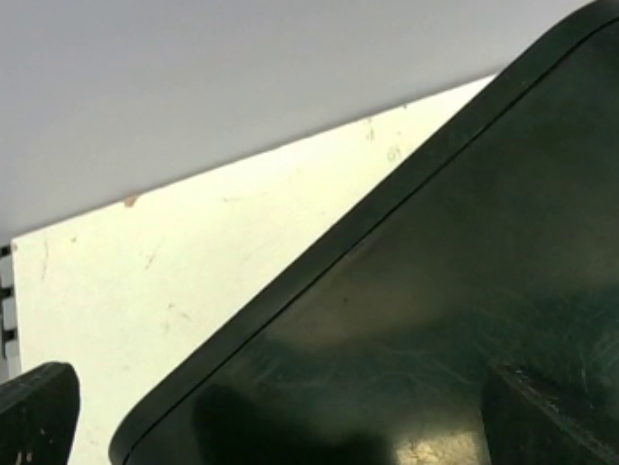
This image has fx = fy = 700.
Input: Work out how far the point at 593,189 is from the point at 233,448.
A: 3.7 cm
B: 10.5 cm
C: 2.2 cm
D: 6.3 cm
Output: B
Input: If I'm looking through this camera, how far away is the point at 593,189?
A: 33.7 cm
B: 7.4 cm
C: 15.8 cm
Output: C
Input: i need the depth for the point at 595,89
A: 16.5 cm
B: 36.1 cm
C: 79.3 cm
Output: A
